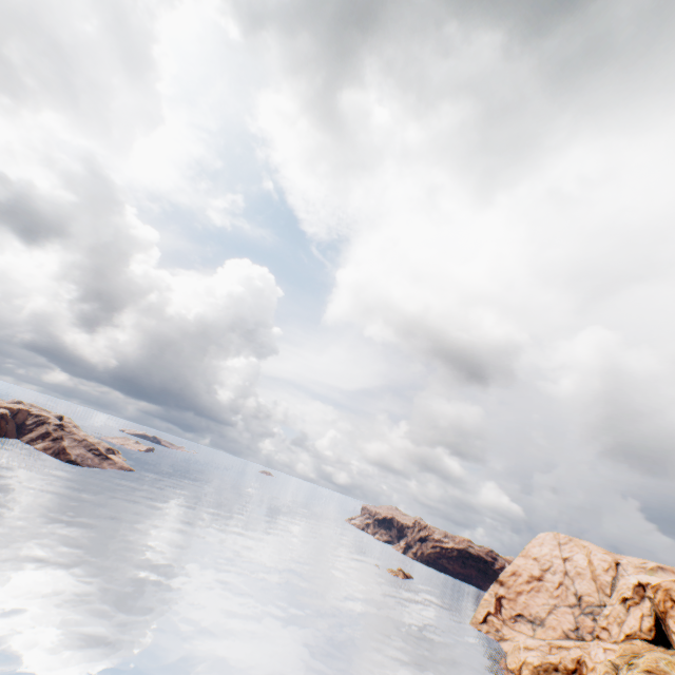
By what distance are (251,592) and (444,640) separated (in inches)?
1616

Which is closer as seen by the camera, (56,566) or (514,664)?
(56,566)

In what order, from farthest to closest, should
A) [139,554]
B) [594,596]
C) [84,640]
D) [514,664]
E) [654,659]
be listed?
[594,596] > [514,664] > [139,554] > [654,659] > [84,640]

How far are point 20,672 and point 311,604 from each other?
46270 millimetres

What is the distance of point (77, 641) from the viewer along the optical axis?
34.6m

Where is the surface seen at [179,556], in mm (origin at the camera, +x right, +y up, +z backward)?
(-30280, -42027, -64812)

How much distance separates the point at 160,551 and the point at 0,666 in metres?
37.7

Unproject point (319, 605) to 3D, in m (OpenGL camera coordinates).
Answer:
(-3.50, -50.90, -64.00)

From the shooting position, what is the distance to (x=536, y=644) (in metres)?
66.6

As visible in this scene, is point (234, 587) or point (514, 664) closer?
point (234, 587)

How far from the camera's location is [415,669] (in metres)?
52.7

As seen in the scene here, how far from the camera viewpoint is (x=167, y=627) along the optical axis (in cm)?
4200

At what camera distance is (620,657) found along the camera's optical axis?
50906 millimetres

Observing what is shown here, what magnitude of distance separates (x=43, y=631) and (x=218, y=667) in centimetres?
1844

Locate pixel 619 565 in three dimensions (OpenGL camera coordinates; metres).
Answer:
(66.20, -53.58, -79.19)

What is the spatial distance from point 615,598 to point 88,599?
93.9m

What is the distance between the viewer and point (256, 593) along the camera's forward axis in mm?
60344

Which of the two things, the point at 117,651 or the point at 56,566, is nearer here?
the point at 117,651

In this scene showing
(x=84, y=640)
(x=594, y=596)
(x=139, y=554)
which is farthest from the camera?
(x=594, y=596)

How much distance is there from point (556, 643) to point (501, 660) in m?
11.3

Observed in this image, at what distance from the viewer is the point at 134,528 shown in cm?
7081

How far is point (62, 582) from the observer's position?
43688mm

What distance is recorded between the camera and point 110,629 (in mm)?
38094
